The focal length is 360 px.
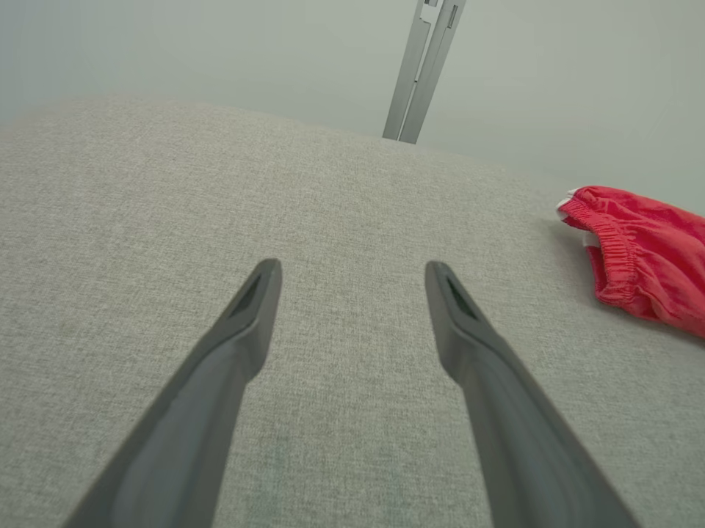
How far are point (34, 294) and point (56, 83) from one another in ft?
2.551

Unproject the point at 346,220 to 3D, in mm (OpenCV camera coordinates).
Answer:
(-4, -34, 269)

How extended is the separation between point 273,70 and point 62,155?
487mm

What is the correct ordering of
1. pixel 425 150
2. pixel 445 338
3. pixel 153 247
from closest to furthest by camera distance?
pixel 445 338 → pixel 153 247 → pixel 425 150

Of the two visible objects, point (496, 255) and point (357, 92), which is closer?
point (496, 255)

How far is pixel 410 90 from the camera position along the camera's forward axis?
2.205 ft

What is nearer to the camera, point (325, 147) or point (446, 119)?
point (325, 147)

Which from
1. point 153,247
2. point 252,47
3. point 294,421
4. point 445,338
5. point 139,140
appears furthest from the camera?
point 252,47

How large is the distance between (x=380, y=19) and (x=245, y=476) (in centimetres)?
69.1

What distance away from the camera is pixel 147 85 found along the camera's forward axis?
679mm

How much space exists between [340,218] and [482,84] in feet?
1.828

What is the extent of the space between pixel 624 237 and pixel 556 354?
10.4 centimetres

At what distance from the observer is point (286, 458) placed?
0.153 metres

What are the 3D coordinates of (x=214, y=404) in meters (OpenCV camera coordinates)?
(-0.026, 0.026, 0.066)

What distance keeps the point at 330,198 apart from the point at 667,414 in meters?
0.258

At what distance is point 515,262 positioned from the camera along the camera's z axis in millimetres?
273

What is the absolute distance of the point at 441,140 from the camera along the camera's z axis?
73.1 cm

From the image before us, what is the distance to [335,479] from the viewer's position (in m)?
0.152

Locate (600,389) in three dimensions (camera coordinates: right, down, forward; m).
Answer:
(0.143, 0.072, 0.208)

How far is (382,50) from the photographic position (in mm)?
631

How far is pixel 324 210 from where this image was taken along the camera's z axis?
0.272 metres

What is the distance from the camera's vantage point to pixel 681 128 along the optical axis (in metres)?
0.696

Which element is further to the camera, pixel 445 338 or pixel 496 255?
pixel 496 255
